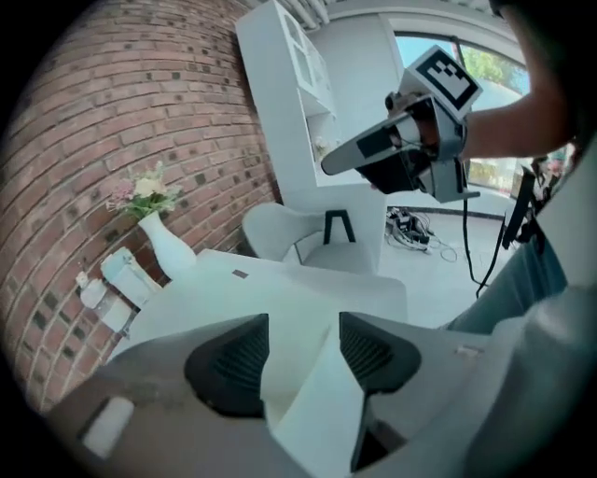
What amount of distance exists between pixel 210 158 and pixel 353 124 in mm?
1465

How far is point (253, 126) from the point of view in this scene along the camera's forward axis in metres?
0.631

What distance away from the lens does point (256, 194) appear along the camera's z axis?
72.8 centimetres

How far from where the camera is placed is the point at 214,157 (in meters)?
0.480

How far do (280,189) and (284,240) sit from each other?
0.340 m

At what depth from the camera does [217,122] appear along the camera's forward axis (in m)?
0.452

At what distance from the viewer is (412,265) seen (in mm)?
950

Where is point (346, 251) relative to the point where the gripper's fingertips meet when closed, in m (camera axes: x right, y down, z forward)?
(0.246, 0.005, 0.669)

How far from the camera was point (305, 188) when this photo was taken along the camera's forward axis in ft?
2.413

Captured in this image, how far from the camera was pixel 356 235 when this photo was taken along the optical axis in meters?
0.775

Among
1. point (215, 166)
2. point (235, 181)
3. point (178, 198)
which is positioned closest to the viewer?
point (178, 198)

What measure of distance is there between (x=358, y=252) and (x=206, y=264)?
704mm

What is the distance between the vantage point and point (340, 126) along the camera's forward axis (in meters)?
1.236

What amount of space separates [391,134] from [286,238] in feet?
1.977

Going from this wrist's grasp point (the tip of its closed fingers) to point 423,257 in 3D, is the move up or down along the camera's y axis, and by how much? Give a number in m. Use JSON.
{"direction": "down", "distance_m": 0.082}

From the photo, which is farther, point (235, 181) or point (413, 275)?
point (413, 275)

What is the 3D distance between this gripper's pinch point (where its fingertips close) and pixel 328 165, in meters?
0.147

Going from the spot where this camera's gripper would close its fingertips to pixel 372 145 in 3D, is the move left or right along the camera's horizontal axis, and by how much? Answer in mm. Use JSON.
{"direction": "right", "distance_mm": 60}

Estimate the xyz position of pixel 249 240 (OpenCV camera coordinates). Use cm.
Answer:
(-19.1, -0.3, 49.5)

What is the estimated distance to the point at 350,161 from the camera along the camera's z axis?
5.24 inches

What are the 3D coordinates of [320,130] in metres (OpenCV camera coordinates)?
(0.159, -0.953, 1.017)

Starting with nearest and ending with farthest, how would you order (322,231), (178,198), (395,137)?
(395,137) → (178,198) → (322,231)

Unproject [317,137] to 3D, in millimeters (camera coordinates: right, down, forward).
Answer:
(135, -889, 1043)

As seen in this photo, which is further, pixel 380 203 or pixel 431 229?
pixel 431 229

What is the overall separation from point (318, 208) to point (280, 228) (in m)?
0.262

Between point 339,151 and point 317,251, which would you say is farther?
point 317,251

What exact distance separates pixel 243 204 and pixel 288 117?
1.581ft
